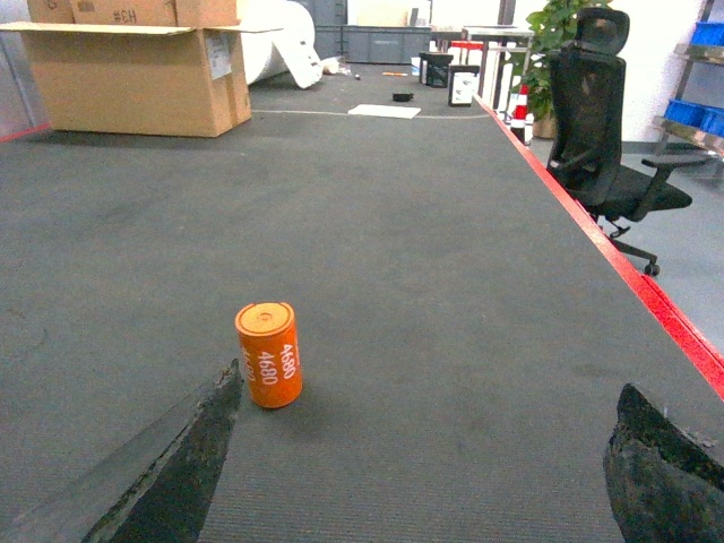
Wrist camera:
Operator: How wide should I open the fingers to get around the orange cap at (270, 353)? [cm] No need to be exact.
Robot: 4 centimetres
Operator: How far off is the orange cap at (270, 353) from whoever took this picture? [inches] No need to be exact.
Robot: I'd estimate 14 inches.
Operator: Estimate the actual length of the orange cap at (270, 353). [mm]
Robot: Somewhere around 91 millimetres.
